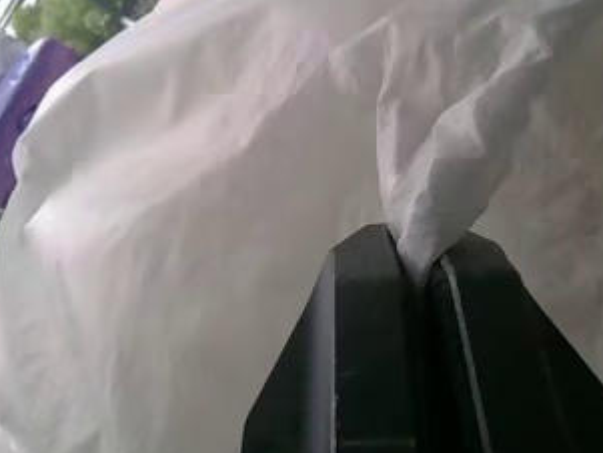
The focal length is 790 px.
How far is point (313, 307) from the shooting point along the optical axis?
0.077 meters

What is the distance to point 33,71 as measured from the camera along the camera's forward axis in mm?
525

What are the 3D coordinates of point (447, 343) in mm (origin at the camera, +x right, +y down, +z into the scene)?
(13, 10, 70)

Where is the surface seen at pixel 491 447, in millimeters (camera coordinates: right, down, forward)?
(15, 17, 61)

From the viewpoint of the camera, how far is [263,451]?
64mm

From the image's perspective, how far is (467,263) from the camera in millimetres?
77

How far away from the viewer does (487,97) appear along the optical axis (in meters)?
0.093

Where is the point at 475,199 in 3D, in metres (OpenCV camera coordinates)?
(0.019, -0.003, 0.086)

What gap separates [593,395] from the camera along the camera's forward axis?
6.5 cm

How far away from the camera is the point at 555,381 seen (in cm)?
6.5

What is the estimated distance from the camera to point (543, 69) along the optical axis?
9.8 centimetres

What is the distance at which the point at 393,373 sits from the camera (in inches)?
2.63
